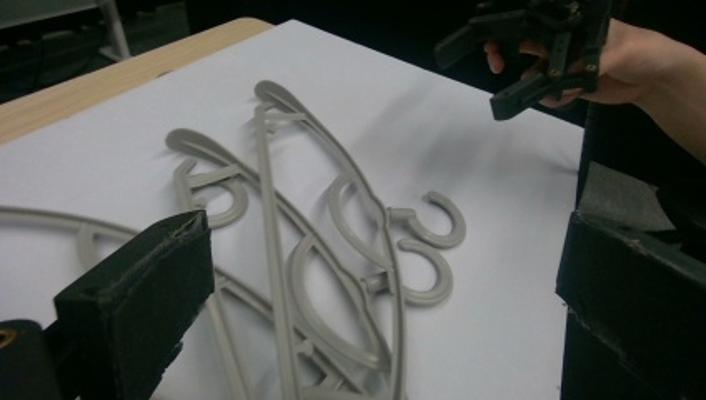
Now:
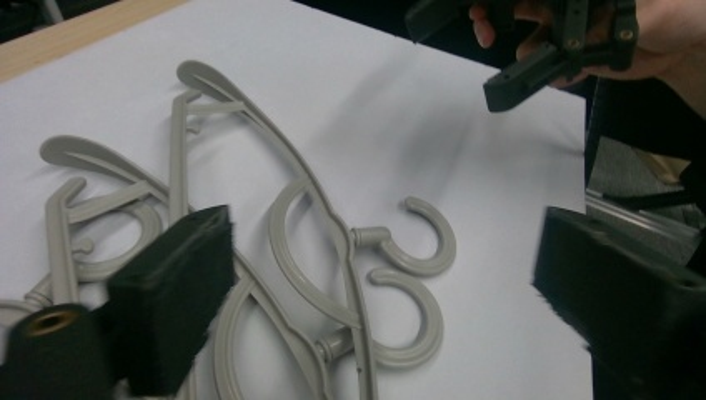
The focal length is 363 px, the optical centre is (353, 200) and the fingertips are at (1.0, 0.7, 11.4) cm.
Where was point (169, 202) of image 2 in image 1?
[258, 179]
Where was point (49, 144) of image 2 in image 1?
[172, 134]
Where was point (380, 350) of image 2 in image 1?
[406, 290]
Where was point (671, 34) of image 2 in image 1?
[636, 69]
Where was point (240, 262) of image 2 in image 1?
[305, 224]
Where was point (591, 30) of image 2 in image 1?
[573, 64]
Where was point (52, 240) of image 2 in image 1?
[180, 196]
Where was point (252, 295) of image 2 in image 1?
[314, 246]
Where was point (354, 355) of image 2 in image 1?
[388, 289]
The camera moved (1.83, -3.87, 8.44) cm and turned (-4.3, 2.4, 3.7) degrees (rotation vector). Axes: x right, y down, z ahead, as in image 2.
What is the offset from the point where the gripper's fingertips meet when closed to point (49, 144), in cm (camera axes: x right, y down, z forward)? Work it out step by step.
In image 1: (172, 134)
Lens distortion: small
Without the rotation = (172, 134) rotated by (4.3, -2.4, -3.7) degrees = (145, 116)
Shift in x = 145 - 49 = 96 px
Pixels from centre = 145 - 353 = -208 px
Depth = (focal length · move right - pixels from centre · move ahead) / shift = (363 · 1.83 - (-208) · 8.44) / 96 = (664.29 - (-1755.52)) / 96 = 2419.81 / 96 = 25.2 cm
Right of the camera ≈ -21.4 cm
Down from the camera ≈ -4.0 cm
Offset = (right, down, depth) - fingertips = (-21.4, -4.0, 25.2) - (1.0, 0.7, 11.4) = (-22.4, -4.7, 13.8) cm
Would the fingertips close on that exact spot? no
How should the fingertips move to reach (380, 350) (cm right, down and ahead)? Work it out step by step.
In image 1: (406, 290)
Lens distortion: small
Without the rotation = (406, 290) rotated by (4.3, -2.4, -3.7) degrees = (395, 258)
Shift in y = 258 - 350 = -92 px
Pixels from centre = 258 - 200 = 58 px
Depth = (focal length · move down - pixels from centre · move ahead) / shift = (363 · (-3.87) - 58 · 8.44) / (-92) = (-1404.81 - 489.52) / (-92) = -1894.33 / (-92) = 20.6 cm
Right of the camera = (x - centre x) · depth / focal length = (380 - 353) · 20.6 / 363 = 1.5 cm
Down from the camera = (y - centre y) · depth / focal length = (350 - 200) · 20.6 / 363 = 8.5 cm
Offset = (right, down, depth) - fingertips = (1.5, 8.5, 20.6) - (1.0, 0.7, 11.4) = (0.5, 7.8, 9.2) cm
Would the fingertips close on that exact spot? no
